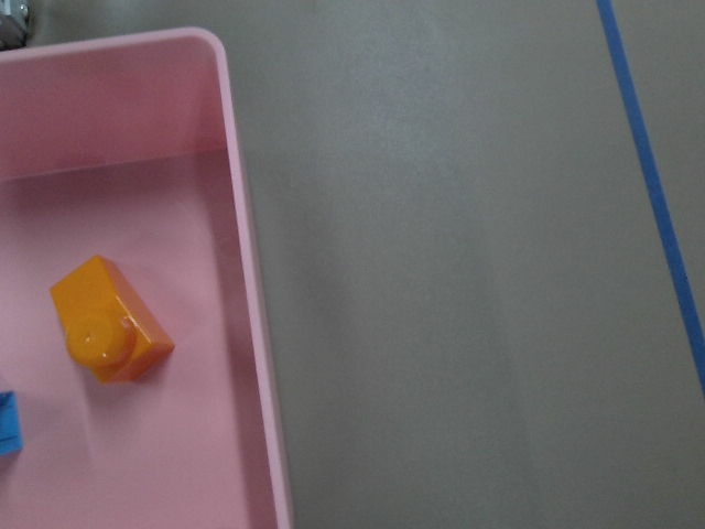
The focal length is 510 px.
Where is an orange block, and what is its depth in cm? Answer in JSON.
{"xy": [116, 338], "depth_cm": 23.4}
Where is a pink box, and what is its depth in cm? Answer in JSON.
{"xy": [121, 165], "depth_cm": 30.7}
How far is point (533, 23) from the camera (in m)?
0.340
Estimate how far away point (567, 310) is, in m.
0.306
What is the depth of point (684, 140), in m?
0.330
